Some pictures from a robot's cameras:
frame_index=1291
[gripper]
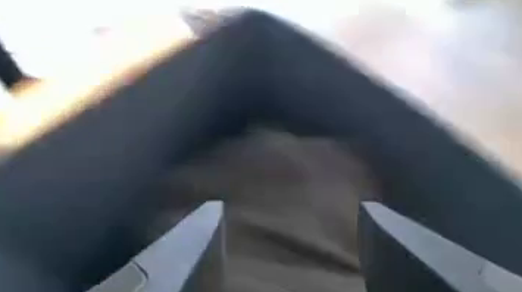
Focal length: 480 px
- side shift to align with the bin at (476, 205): Right: 0.118 m
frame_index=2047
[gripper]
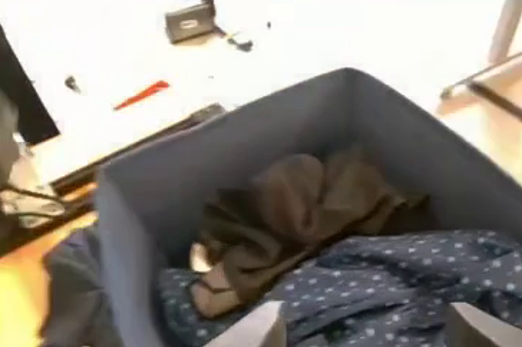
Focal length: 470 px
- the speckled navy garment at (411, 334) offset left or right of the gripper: Right: 0.048 m
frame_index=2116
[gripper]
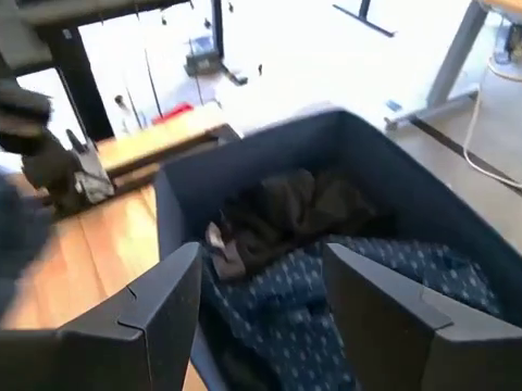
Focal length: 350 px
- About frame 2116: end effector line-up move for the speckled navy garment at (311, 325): Right: 0.058 m, then down: 0.151 m
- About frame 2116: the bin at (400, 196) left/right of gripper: Right
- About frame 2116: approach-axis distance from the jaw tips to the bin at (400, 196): 0.295 m
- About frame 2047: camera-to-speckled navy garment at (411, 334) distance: 0.315 m
